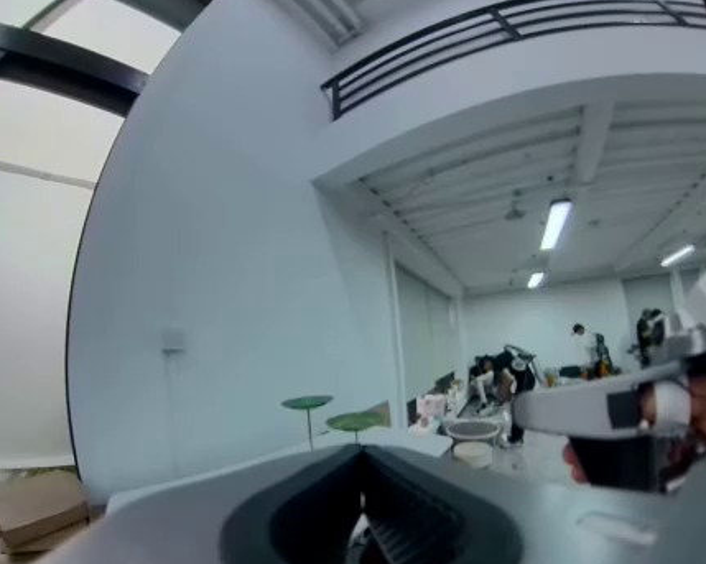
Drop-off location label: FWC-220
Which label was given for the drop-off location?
FWC-220
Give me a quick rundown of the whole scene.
Wide-angle view of a large white indoor space with a railed upper level and strip lights under it. Two green discs on thin sticks stand near the wall, with a dark gripper at the bottom edge and a brown cardboard box at lower left. Several people are working among assorted gear in the background on the right.
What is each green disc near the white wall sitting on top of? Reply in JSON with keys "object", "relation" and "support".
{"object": "green disc", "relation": "on top of", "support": "thin upright stick"}
Which is the closer of the two, point (435, 418) or the point at (310, 403)?
the point at (310, 403)
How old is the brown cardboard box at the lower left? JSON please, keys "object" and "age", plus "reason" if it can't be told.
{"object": "brown cardboard box", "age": null, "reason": "can't tell its age from a photo"}
